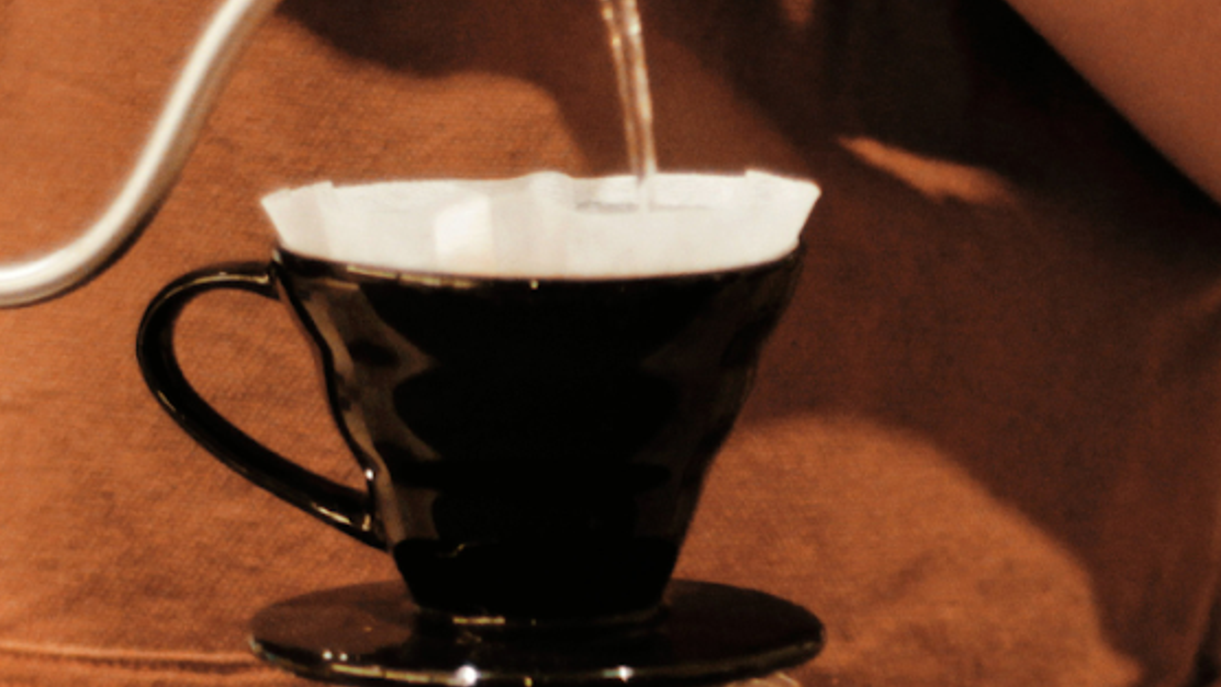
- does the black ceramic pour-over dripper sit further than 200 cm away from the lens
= no
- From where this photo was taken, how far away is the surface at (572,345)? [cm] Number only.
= 96.4
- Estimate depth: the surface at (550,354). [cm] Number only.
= 96.5
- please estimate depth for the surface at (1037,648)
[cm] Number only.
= 123.1
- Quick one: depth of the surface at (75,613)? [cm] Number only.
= 121.0
